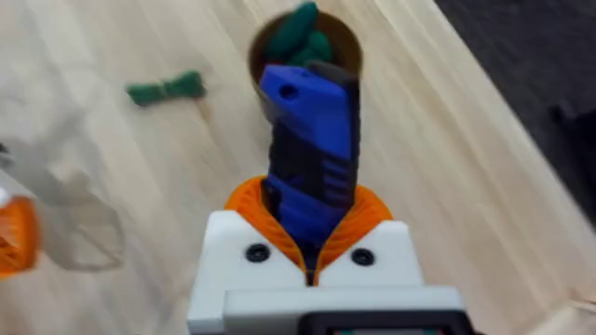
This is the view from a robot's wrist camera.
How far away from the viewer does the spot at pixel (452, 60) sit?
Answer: Around 53.4 cm.
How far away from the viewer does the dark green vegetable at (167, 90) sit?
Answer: Around 46.4 cm.
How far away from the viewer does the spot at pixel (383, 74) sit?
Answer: Around 51.8 cm.
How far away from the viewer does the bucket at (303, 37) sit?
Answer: Around 41.8 cm.
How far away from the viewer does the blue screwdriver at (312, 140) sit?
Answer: Around 14.8 cm.
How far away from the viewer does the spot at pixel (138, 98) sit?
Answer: Around 45.8 cm.
